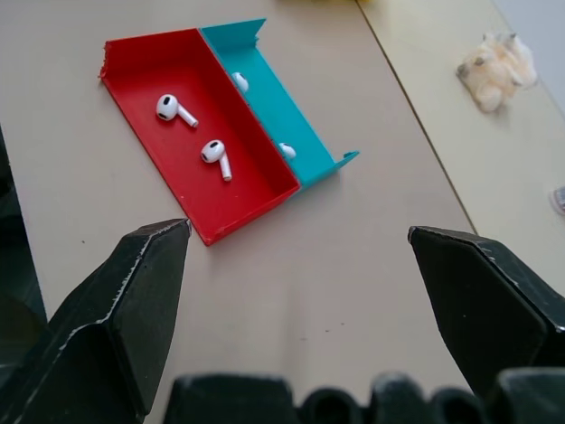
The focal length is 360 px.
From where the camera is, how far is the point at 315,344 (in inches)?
9.86

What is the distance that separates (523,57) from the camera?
1.539ft

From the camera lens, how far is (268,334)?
23.8 centimetres

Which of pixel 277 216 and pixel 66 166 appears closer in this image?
pixel 66 166

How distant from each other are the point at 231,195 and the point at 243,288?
6.8 cm

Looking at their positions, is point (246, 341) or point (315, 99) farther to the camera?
point (315, 99)

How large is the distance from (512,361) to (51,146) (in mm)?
252

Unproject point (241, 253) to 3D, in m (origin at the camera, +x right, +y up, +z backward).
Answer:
(-0.028, -0.029, -0.251)

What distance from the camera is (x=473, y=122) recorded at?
477 millimetres

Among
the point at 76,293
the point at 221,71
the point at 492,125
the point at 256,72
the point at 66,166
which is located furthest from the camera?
the point at 492,125

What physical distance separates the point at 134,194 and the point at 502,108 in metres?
0.53

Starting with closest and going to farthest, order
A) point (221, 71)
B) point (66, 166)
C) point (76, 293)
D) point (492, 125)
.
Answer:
point (76, 293) < point (66, 166) < point (221, 71) < point (492, 125)

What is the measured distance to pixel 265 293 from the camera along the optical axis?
248 millimetres

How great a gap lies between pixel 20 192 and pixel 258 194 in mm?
150

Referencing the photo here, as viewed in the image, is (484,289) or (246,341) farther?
(246,341)

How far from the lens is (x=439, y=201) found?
1.238 ft

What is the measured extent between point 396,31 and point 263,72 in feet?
0.84

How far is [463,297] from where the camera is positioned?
78 mm

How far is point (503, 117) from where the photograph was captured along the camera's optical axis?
52.2cm

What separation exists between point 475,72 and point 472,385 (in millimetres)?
505

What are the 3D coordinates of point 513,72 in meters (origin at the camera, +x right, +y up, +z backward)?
(0.300, 0.182, -0.467)

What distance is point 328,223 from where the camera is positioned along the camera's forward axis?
0.29 metres

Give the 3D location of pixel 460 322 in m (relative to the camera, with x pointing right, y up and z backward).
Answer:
(0.039, -0.024, -0.080)
